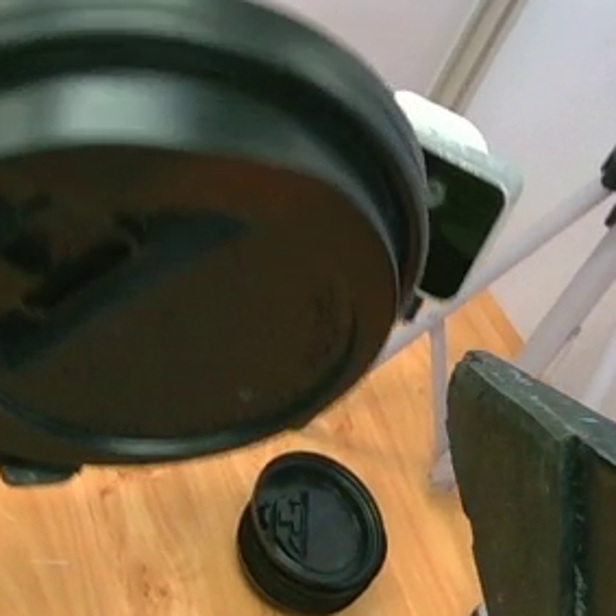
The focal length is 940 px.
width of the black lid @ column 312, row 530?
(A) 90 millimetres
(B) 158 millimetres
A
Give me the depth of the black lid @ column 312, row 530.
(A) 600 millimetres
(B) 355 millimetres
A
